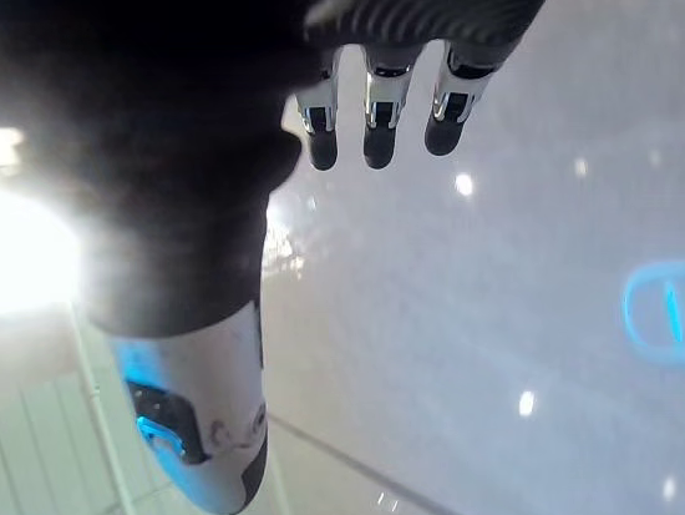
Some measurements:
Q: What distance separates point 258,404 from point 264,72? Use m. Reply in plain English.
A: That's roughly 0.071 m.
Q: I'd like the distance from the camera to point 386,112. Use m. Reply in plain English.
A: I'd estimate 0.176 m.
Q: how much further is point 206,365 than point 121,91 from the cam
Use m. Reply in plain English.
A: I'd say 0.022 m.
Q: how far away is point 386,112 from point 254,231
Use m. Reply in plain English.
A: That's roughly 0.136 m.
